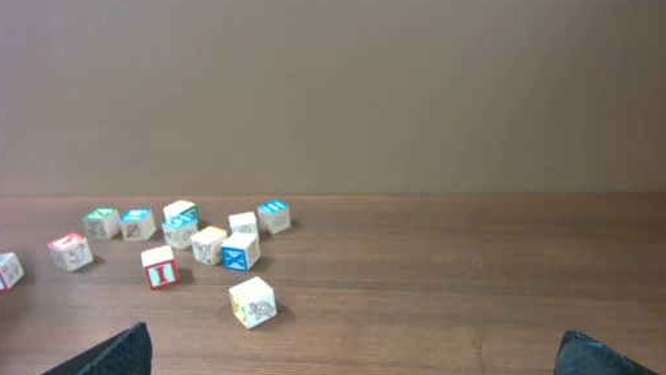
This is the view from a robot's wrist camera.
**Question:** Between point <592, 373> and point <301, 225>, which is at greater depth?
a) point <301, 225>
b) point <592, 373>
**Answer:** a) point <301, 225>

**Question:** What distance separates point <550, 315> from the camera?
a) 365 millimetres
b) 204 millimetres
**Answer:** a) 365 millimetres

**Question:** What distance is point <621, 46> from the camera at?
a) 246 millimetres
b) 529 millimetres
c) 1135 millimetres
**Answer:** b) 529 millimetres

